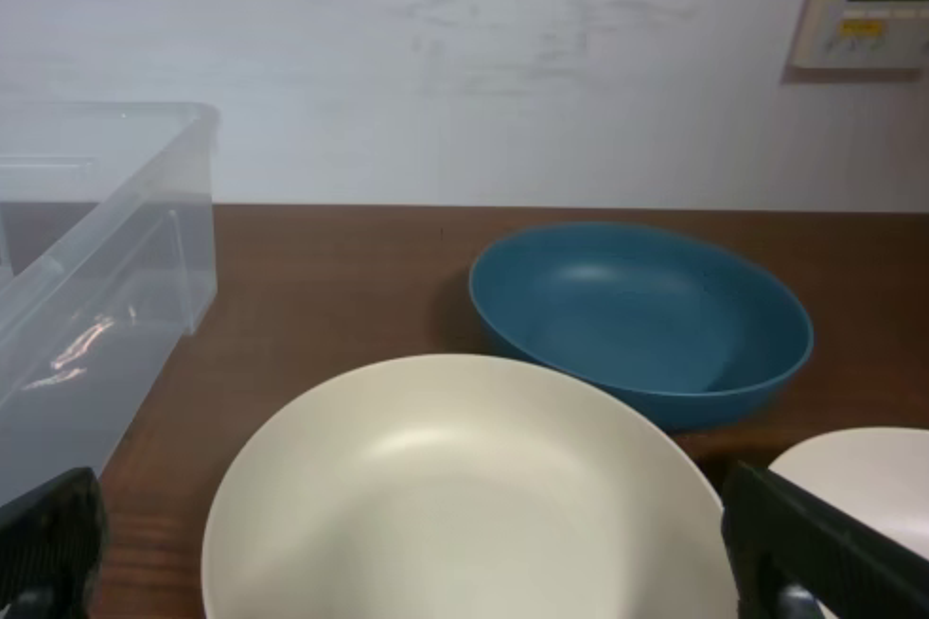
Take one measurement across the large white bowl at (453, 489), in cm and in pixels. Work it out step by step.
True size ≈ 19.5 cm
Edges: (220, 487), (710, 487)
Apparent size = 710 − 220 = 490 px
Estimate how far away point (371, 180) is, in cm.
61.5
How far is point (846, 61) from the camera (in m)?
0.530
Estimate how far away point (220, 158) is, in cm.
60.9
